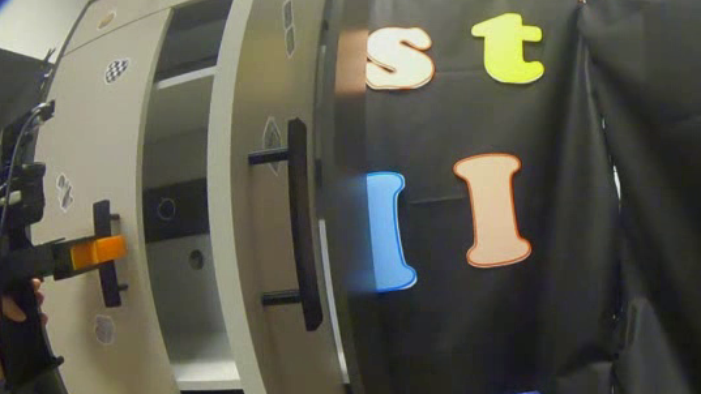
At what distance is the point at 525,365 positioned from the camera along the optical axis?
905mm

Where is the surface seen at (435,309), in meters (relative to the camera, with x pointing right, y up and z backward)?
(0.195, -0.301, -0.941)

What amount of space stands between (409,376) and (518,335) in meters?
0.30

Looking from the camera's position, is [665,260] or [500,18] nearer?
[665,260]

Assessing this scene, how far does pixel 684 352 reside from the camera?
0.61 meters

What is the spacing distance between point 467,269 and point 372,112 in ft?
1.63

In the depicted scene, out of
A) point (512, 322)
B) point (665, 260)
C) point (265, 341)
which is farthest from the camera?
point (512, 322)

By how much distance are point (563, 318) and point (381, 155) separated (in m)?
0.65

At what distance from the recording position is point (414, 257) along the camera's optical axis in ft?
3.16

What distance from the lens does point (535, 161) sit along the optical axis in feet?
3.23

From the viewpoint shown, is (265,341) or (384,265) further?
(384,265)

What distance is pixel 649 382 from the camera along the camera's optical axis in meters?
0.69

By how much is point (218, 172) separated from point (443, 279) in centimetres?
82.0

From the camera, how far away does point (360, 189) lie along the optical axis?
0.72 meters

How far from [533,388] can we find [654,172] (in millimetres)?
697

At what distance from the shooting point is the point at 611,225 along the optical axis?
88.1 centimetres

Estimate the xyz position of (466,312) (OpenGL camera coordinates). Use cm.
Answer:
(27.2, -31.3, -93.6)

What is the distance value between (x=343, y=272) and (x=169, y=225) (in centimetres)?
44.2

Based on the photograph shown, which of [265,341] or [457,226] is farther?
[457,226]

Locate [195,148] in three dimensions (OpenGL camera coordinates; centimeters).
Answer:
(-30.5, 11.8, -76.7)

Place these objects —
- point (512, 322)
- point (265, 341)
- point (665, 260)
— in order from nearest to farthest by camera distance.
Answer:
point (265, 341) < point (665, 260) < point (512, 322)

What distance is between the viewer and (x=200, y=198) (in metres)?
0.76

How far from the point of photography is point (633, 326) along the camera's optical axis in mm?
779
